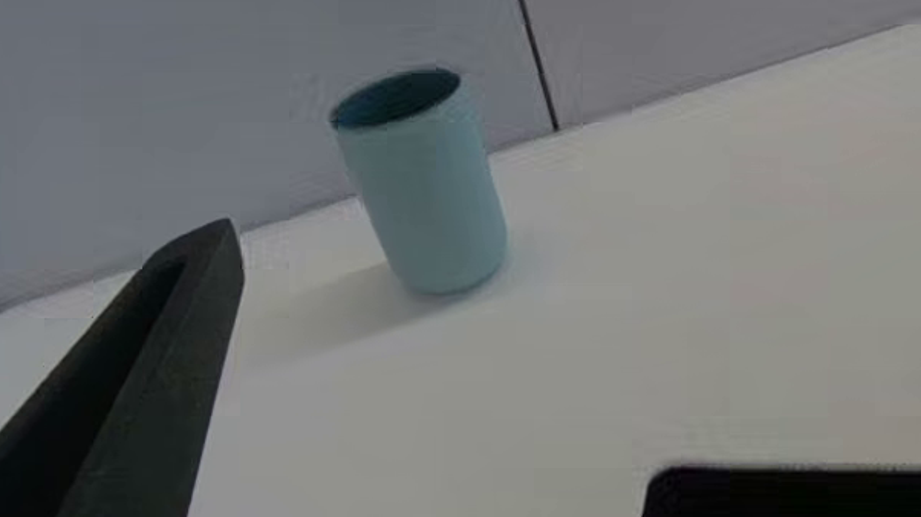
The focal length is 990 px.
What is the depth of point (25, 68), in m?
0.598
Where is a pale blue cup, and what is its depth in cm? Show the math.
Location: (421, 178)
Edge pixels: (387, 76), (466, 291)
Span in pixels = sqrt((466 - 387)**2 + (291 - 76)**2) = 229 px
Actual span ~ 12.4 cm
Distance from the camera = focal length * actual span / span in pixels = 990 * 12.4 / 229 = 53.6 cm
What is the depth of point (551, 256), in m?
0.550
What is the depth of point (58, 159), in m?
0.631
